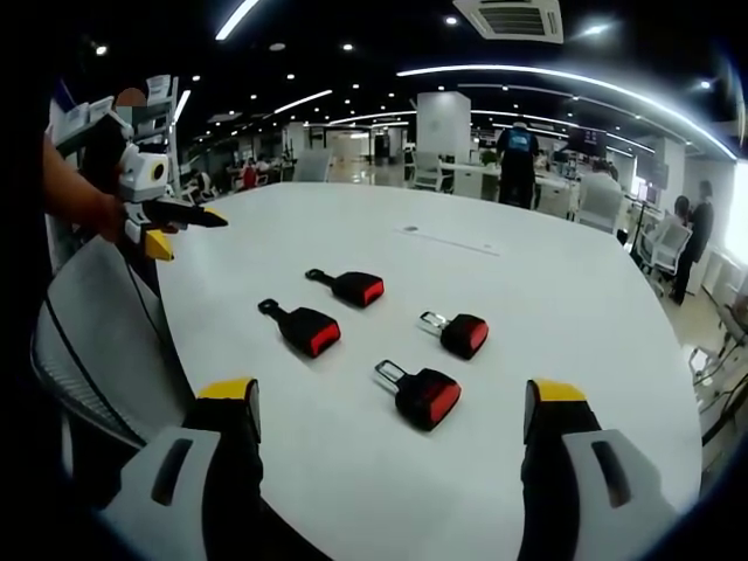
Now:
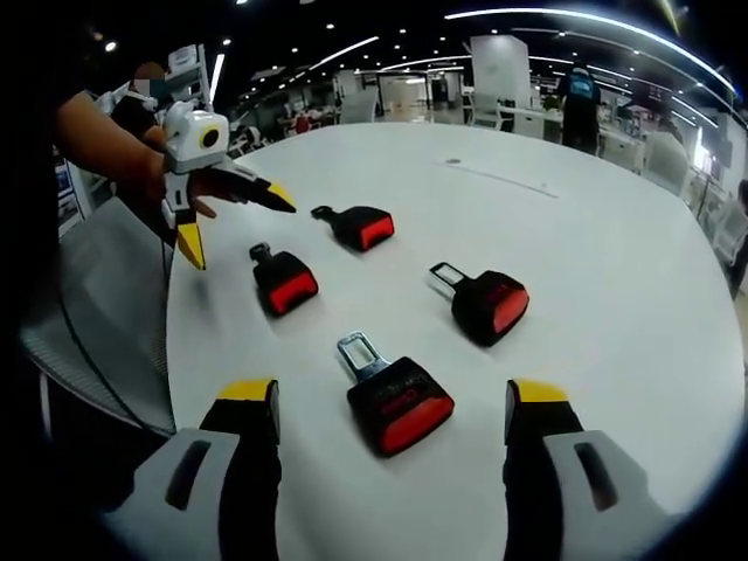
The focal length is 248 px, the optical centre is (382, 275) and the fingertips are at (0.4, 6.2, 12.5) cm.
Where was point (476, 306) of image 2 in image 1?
[458, 335]
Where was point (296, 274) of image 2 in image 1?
[326, 325]
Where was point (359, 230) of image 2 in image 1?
[362, 292]
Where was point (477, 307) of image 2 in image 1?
[459, 335]
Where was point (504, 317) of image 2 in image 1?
[476, 340]
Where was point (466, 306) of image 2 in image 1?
[451, 335]
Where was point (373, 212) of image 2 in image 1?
[366, 277]
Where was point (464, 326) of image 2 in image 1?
[451, 349]
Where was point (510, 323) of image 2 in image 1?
[479, 344]
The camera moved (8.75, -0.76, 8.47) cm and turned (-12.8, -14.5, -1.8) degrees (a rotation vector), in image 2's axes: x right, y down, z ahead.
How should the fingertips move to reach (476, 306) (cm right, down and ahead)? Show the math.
Match in image 1: (458, 335)
Lens distortion: small
Without the rotation = (458, 335) rotated by (12.8, 14.5, 1.8) degrees = (529, 285)
Parallax in x = 529 − 476 = 53 px
Pixels from centre = 529 − 382 = 147 px
Depth = (focal length × move right − pixels from centre × move ahead) / parallax = (248 × 8.75 − 147 × 8.47) / 53 = (2170 − 1245.09) / 53 = 924.91 / 53 = 17.5 cm
Right of the camera ≈ 7.0 cm
Down from the camera ≈ 2.3 cm
From the fingertips = (right, down, depth) − fingertips = (7.0, 2.3, 17.5) − (0.4, 6.2, 12.5) = (6.6, -3.9, 5.0) cm
Between the fingers? no
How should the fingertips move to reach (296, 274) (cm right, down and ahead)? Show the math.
Match in image 1: (326, 325)
Lens distortion: small
Without the rotation = (326, 325) rotated by (12.8, 14.5, 1.8) degrees = (390, 267)
Parallax in x = 390 − 296 = 94 px
Pixels from centre = 390 − 382 = 8 px
Depth = (focal length × move right − pixels from centre × move ahead) / parallax = (248 × 8.75 − 8 × 8.47) / 94 = (2170 − 67.76) / 94 = 2102.24 / 94 = 22.4 cm
Right of the camera ≈ -8.1 cm
Down from the camera ≈ -0.2 cm
From the fingertips = (right, down, depth) − fingertips = (-8.1, -0.2, 22.4) − (0.4, 6.2, 12.5) = (-8.5, -6.4, 9.9) cm
Between the fingers? no
